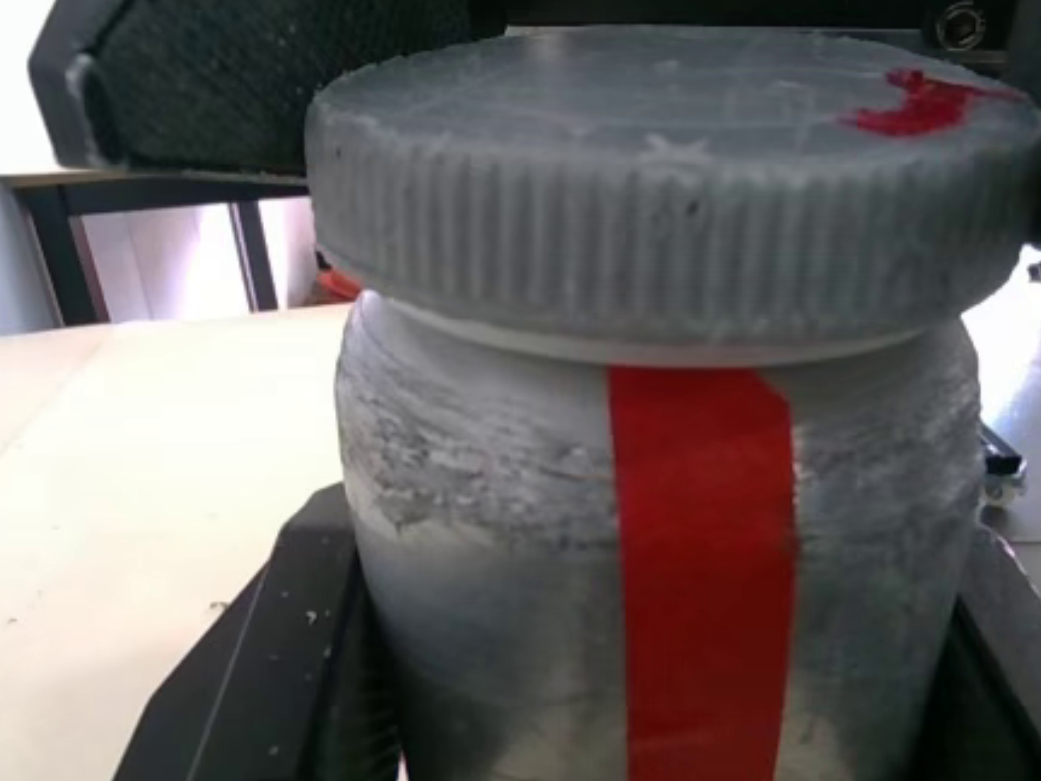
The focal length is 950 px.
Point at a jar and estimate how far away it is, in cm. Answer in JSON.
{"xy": [658, 678], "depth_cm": 5.9}
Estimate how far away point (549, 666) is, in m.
0.060
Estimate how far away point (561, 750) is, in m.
0.063
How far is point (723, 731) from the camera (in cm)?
6.1
